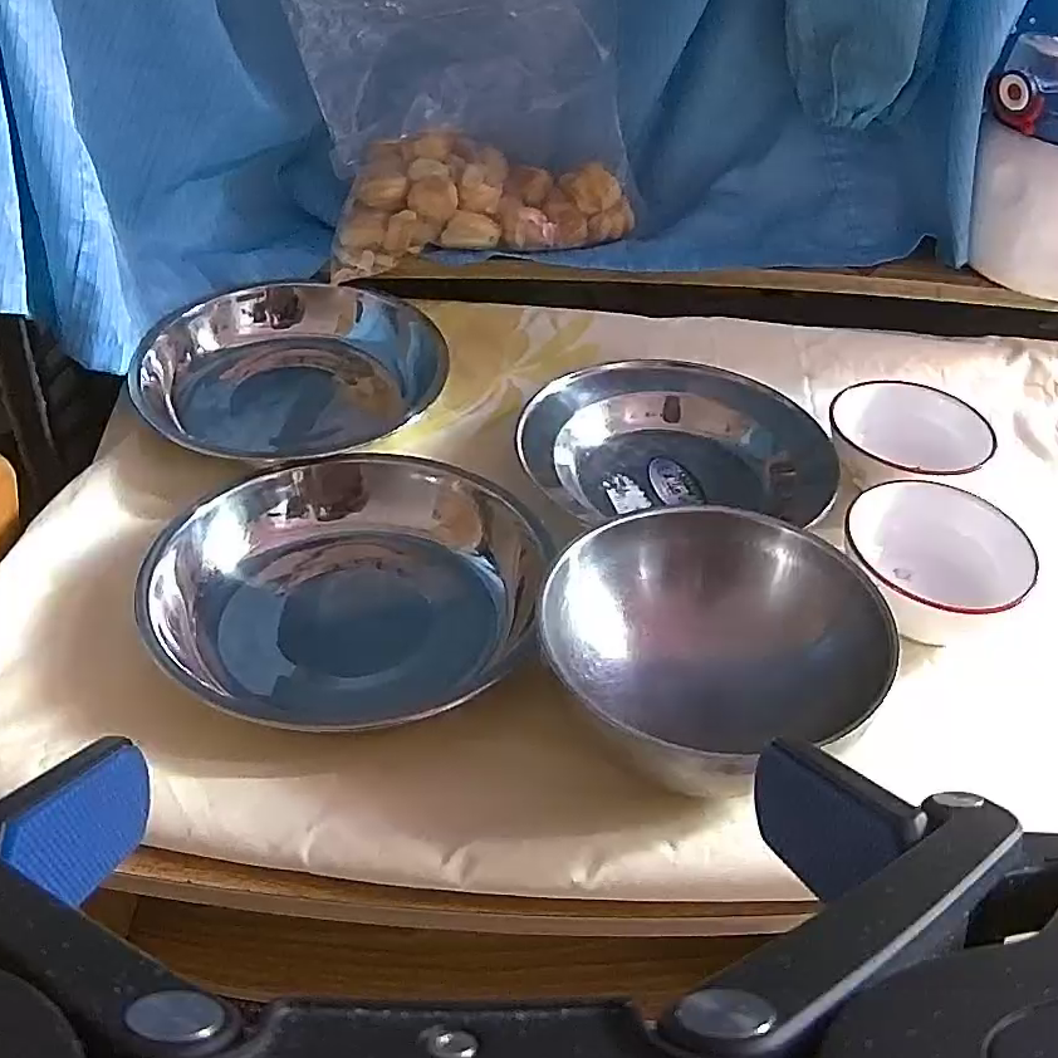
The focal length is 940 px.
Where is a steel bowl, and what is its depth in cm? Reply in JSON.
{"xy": [277, 371], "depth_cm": 50.6}
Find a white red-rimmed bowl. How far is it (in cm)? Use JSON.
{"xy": [954, 563], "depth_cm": 38.3}
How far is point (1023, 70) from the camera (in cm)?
40.0
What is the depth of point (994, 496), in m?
0.45
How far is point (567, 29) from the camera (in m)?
0.51
